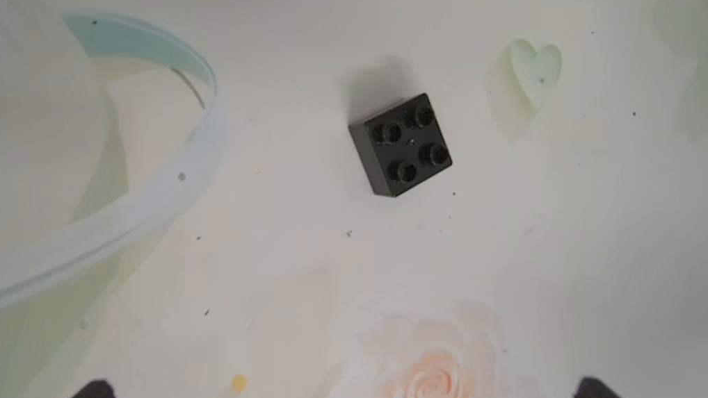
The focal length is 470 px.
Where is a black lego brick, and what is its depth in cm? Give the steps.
Position in the image: (399, 145)
Opposite edges: (387, 108), (416, 185)
Size in the image = sqrt((416 - 387)^2 + (185 - 108)^2) = 82 px
True size ≈ 3.2 cm
Distance = focal length * true size / size in the image = 470 * 3.2 / 82 = 18.3 cm
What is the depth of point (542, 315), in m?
0.24
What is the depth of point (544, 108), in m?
0.25
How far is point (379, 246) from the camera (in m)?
0.21
